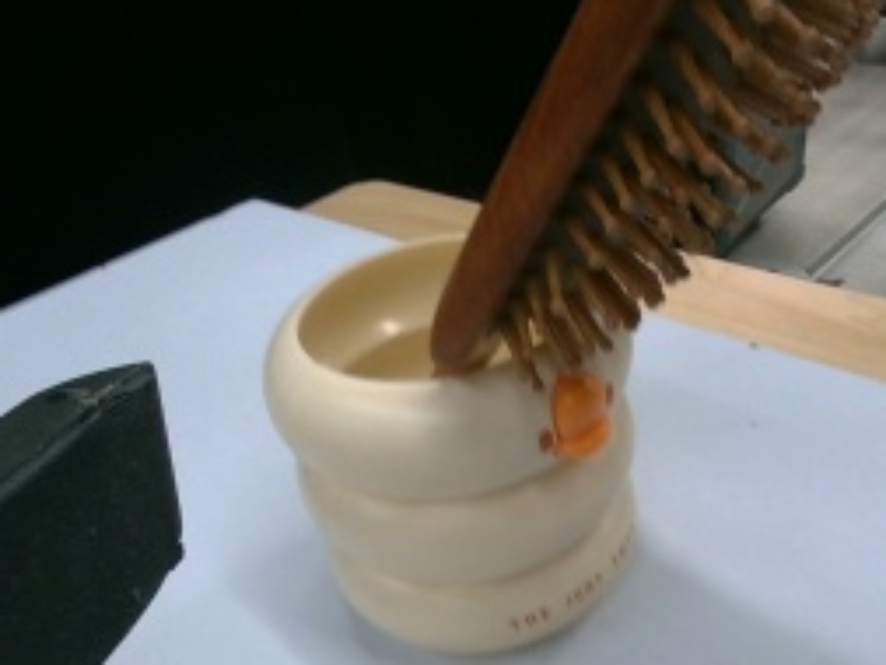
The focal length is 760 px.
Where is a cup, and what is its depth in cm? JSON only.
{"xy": [453, 491], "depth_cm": 19.1}
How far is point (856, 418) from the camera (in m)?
0.30
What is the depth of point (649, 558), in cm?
25.7
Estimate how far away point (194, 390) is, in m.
0.37
